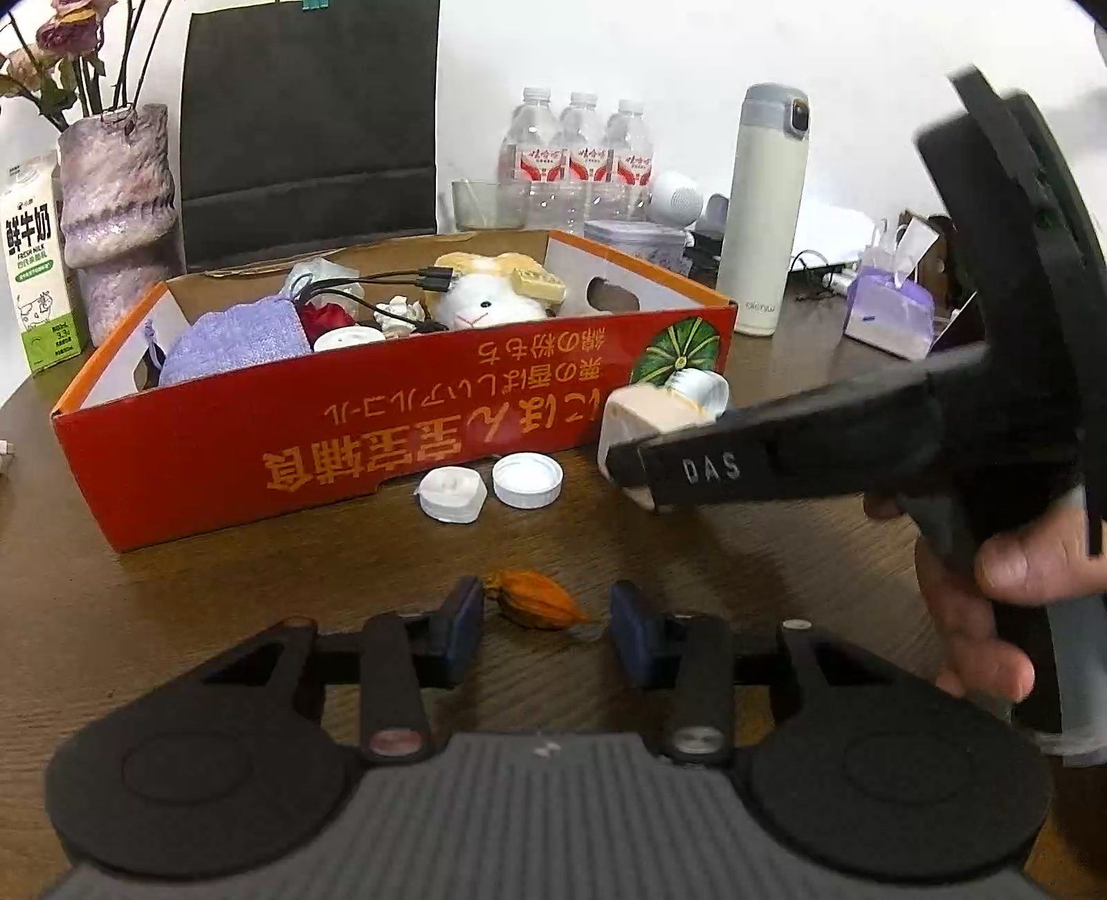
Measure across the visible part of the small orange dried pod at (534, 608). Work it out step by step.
Real size ≈ 1.8 cm
Edge pixels: (527, 628), (548, 576)
Size in the image = √((548 - 527)² + (628 - 576)²) = 56 px
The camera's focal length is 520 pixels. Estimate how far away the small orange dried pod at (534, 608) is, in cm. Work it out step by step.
Distance from the camera = focal length × real size / size in the image = 520 × 1.8 / 56 = 16.7 cm
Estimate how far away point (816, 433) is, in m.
0.115
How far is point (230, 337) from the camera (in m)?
0.247
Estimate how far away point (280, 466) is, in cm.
18.4
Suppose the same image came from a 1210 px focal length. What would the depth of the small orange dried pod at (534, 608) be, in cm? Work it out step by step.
Distance from the camera = focal length × real size / size in the image = 1210 × 1.8 / 56 = 38.9 cm
